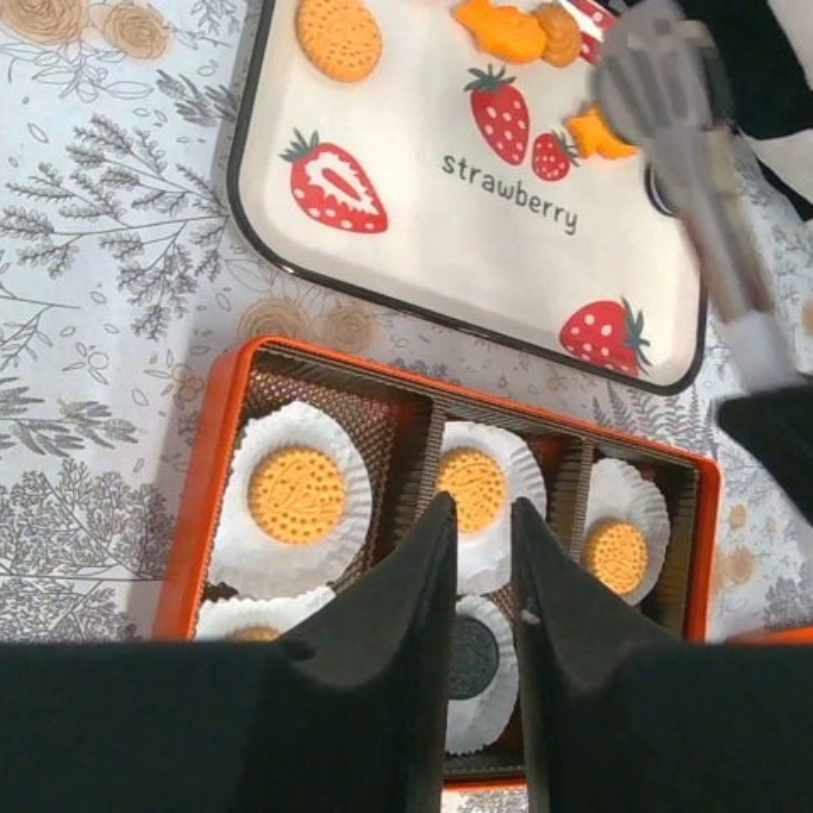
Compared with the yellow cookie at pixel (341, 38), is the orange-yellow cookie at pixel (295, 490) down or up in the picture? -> down
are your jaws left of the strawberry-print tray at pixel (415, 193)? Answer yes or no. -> no
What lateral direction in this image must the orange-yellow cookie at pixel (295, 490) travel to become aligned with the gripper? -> right
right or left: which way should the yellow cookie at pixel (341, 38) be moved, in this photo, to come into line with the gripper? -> right
